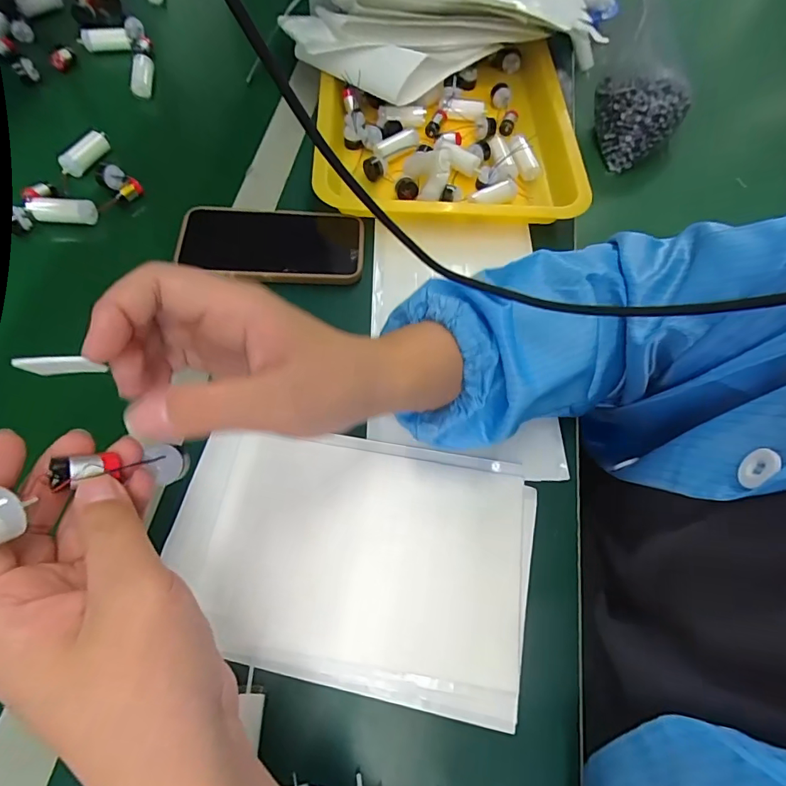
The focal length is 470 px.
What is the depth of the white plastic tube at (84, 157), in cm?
46.7
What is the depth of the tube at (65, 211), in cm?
43.4
